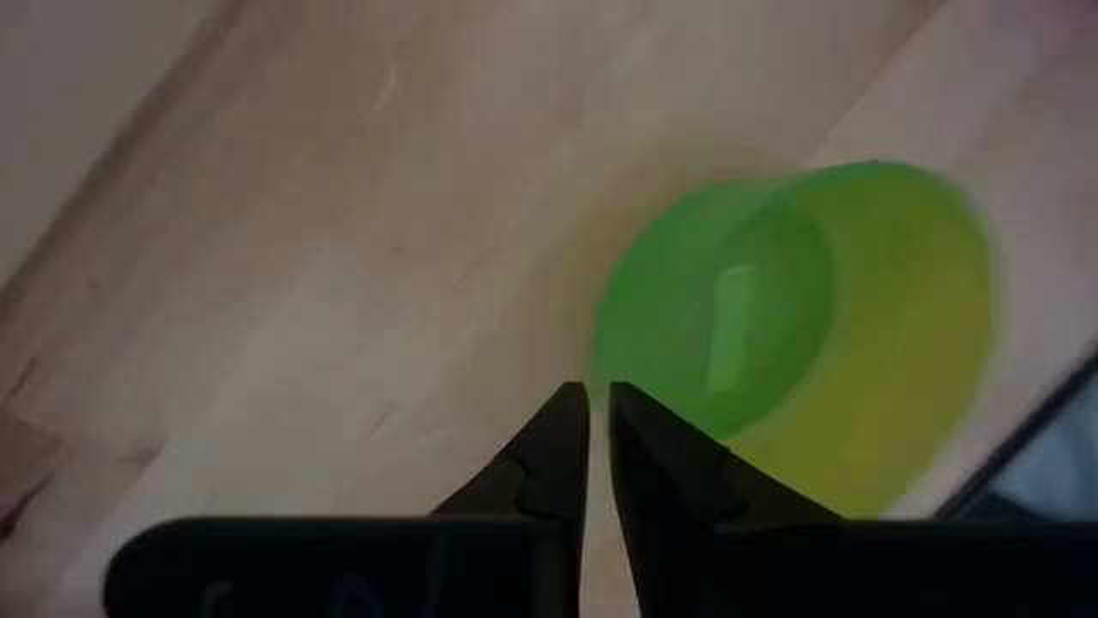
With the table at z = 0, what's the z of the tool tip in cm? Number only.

6.2

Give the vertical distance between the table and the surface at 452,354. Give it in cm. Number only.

0.0

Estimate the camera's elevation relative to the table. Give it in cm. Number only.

14.6

